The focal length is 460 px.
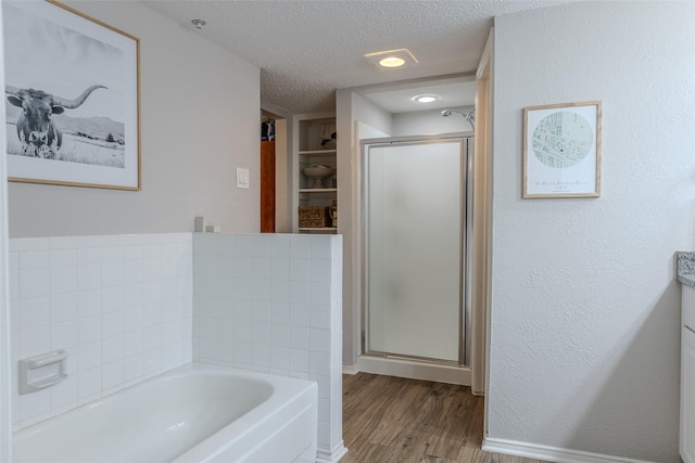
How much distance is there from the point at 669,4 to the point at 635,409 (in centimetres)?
183

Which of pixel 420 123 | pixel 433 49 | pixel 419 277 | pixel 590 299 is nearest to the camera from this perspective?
pixel 590 299

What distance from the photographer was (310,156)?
442cm

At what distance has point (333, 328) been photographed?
2.20 metres

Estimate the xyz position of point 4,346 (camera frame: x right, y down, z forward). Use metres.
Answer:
(-0.50, 0.17, 0.67)

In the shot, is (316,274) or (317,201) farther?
(317,201)

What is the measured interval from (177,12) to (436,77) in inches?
71.2

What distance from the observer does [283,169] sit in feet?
14.1

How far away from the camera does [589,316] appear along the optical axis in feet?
7.09

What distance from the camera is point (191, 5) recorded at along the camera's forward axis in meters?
2.15

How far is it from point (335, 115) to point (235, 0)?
86.9 inches

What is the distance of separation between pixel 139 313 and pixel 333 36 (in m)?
1.74

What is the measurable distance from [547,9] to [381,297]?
87.1 inches

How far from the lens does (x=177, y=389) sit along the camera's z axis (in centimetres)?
218

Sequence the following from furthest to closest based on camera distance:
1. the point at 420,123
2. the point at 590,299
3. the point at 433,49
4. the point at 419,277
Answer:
the point at 420,123, the point at 419,277, the point at 433,49, the point at 590,299

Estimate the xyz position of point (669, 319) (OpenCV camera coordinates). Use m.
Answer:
(1.45, 0.40, 2.06)

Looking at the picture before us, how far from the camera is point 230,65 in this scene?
2758 millimetres

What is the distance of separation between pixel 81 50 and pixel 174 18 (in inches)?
23.4

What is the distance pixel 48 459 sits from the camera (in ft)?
5.37

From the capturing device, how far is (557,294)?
7.23 feet

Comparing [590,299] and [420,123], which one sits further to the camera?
[420,123]

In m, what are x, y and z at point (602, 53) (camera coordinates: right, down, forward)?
(1.18, -0.82, 2.12)

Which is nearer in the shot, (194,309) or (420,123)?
(194,309)
